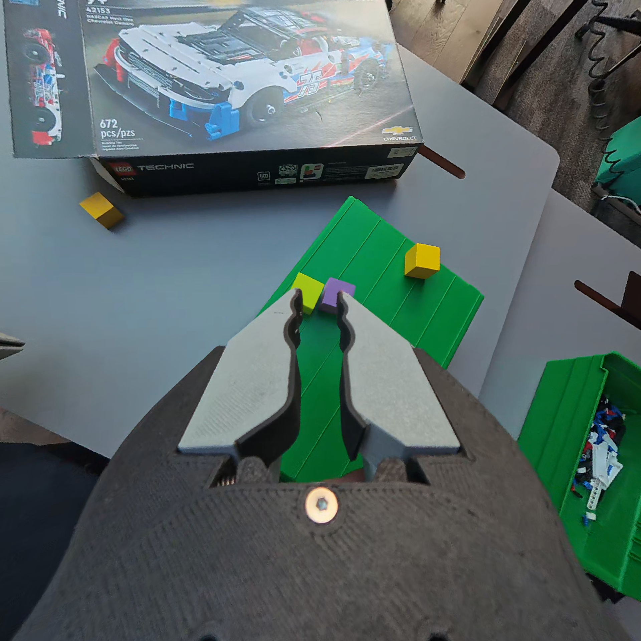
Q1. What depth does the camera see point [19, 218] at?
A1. 31.8 cm

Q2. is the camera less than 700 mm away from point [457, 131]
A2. Yes

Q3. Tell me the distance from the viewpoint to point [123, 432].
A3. 30.1 cm

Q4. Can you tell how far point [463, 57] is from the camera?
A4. 150.6 cm

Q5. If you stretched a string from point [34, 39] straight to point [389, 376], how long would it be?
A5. 48.9 cm

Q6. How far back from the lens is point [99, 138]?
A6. 28.0 cm

